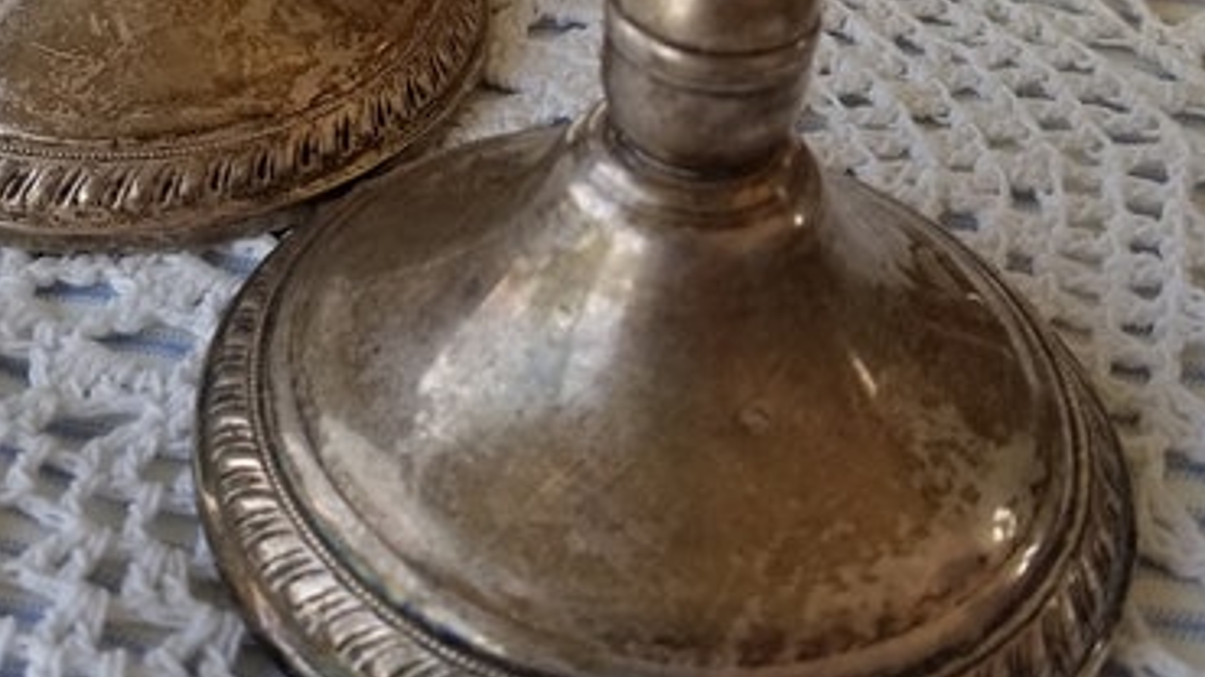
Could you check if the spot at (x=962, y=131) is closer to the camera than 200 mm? No.
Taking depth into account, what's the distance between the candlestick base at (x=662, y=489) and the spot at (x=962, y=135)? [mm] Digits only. 80
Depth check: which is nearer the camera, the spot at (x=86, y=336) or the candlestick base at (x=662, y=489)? candlestick base at (x=662, y=489)
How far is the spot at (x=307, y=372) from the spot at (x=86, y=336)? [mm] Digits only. 30
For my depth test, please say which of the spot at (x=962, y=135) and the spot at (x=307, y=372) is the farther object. spot at (x=962, y=135)
